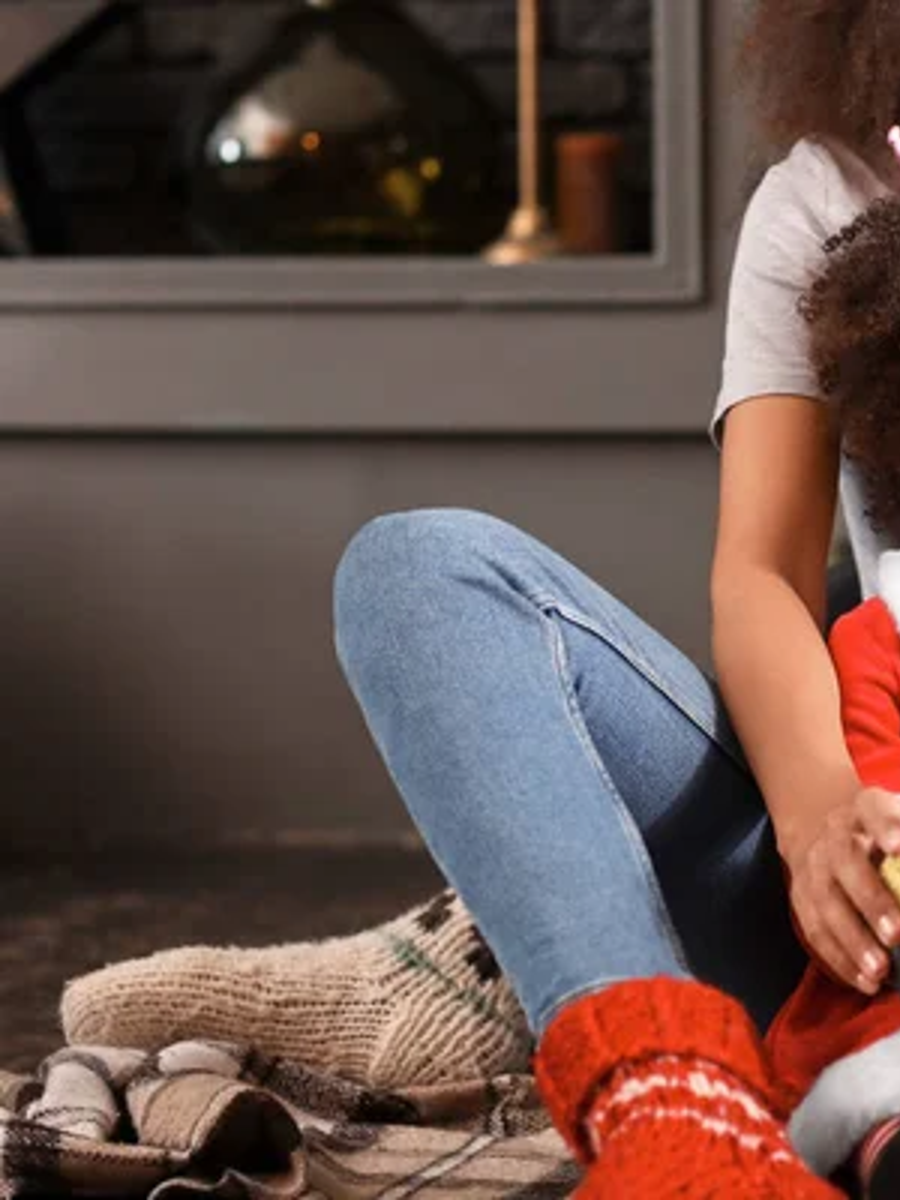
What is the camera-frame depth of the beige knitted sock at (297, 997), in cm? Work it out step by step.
Edges: (65, 1044), (492, 953)
Real size across the line of sight ~ 25.9 cm
Apparent size = sqrt((492 - 65)**2 + (1044 - 953)**2) = 437 px
Focal length ~ 4350 px
Depth = focal length * real size / apparent size = 4350 * 25.9 / 437 = 257.8 cm
